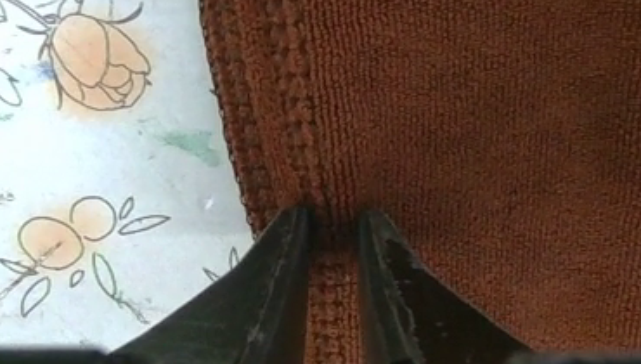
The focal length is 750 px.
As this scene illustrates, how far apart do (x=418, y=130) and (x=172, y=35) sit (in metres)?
0.049

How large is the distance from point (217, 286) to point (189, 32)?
53 mm

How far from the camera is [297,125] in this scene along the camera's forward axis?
5.39 inches

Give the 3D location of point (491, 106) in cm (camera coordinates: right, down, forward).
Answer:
(3.2, -1.4, 14.1)

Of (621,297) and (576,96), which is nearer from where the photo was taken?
(576,96)

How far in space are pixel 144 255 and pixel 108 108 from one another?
0.107ft

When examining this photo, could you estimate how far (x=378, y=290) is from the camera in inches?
4.04

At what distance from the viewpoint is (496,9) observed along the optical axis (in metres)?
0.133

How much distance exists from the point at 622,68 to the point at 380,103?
45 mm

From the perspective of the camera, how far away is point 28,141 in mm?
139

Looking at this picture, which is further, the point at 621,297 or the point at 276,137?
the point at 621,297

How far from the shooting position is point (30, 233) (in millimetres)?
149

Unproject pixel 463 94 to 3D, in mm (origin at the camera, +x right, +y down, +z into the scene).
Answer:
(27, -17, 140)

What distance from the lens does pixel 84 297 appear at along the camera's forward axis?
0.516 ft

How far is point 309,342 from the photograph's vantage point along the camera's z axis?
0.522 ft

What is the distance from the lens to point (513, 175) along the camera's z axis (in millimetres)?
148

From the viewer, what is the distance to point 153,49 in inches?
5.29

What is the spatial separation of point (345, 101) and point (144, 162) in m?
0.041

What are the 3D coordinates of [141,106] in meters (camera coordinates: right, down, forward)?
(-0.033, -0.014, 0.139)

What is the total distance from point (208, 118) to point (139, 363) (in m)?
0.074
